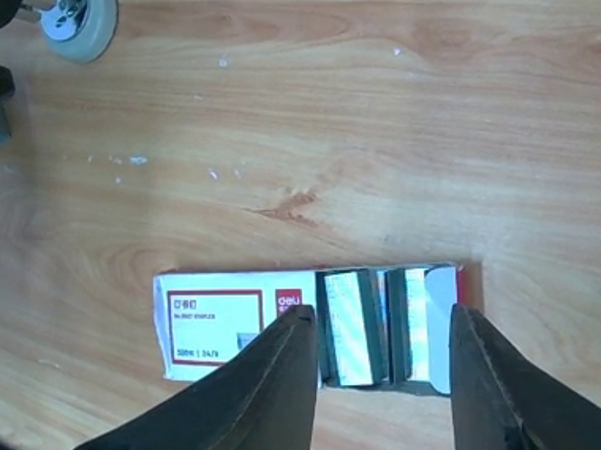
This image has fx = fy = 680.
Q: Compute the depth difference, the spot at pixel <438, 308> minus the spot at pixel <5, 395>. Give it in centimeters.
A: -12.9 centimeters.
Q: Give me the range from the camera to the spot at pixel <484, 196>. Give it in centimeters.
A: 19.8 centimeters.
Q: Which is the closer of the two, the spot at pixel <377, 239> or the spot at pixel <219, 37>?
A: The spot at pixel <377, 239>.
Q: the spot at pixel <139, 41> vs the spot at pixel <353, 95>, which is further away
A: The spot at pixel <139, 41>.
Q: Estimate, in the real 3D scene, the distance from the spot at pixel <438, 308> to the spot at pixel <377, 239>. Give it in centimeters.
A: 3.4 centimeters.
